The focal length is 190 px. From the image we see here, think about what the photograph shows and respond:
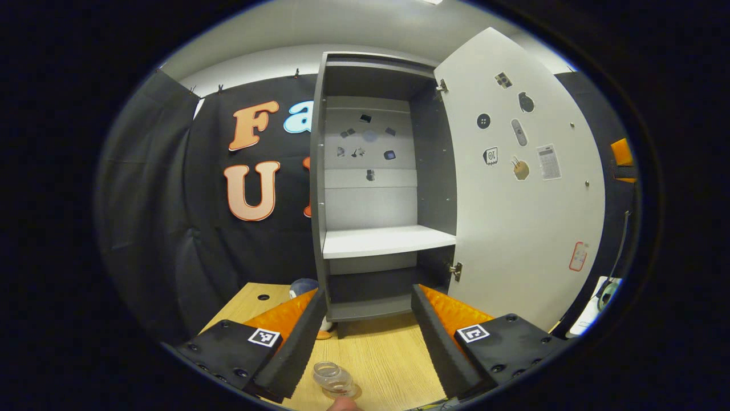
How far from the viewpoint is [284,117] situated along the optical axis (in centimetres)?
81.1

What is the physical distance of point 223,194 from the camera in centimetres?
76.0

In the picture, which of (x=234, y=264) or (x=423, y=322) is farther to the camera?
(x=234, y=264)

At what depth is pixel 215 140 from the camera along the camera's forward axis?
0.727 metres

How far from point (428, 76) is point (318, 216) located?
603 mm

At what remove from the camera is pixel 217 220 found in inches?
30.14

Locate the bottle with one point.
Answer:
(335, 378)

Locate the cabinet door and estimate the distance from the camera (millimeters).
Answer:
[519, 188], 242 millimeters

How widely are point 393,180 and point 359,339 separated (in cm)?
65.3

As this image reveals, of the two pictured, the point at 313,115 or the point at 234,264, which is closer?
the point at 313,115

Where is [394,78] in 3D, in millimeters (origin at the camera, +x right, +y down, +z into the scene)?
(108, -512, 473)

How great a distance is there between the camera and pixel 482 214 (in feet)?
1.125

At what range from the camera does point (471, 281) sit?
0.355 m

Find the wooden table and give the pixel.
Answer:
(382,348)

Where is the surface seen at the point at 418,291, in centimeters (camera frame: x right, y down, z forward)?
(4.6, 7.9, 13.3)

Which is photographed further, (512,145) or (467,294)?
(467,294)

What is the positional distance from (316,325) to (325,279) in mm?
289

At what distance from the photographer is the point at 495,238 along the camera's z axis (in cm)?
30.1

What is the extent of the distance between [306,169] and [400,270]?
0.662 meters

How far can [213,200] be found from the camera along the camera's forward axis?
74.8cm
